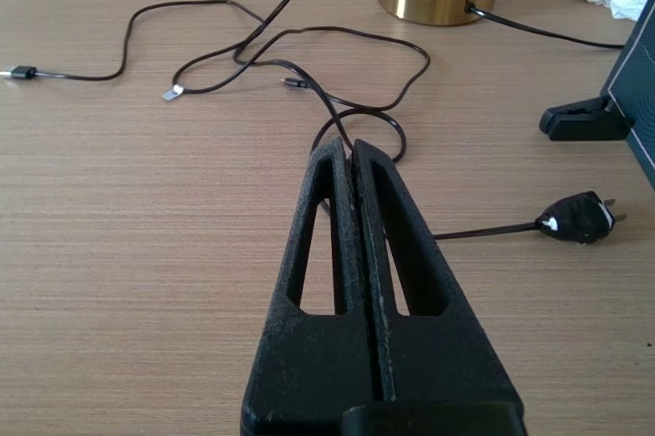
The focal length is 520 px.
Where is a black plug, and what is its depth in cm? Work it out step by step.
Location: (579, 219)
Edge pixels: (540, 231), (610, 211)
Span in pixels = sqrt((610 - 540)**2 + (231 - 211)**2) = 73 px
Physical span ~ 4.6 cm
Depth = focal length * physical span / span in pixels = 520 * 4.6 / 73 = 32.8 cm
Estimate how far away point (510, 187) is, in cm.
37.1
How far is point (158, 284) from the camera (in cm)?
31.5
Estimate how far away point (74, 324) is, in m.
0.297
